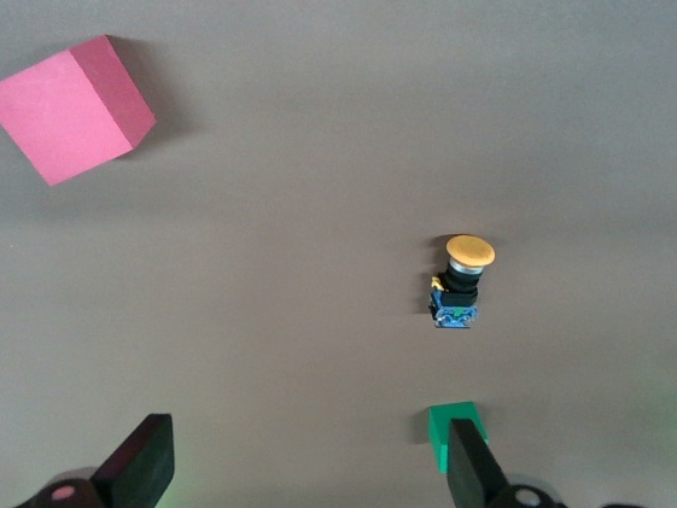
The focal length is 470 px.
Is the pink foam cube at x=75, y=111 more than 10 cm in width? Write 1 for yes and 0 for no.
0
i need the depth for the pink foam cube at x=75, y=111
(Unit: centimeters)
Somewhere near 25.9 cm.
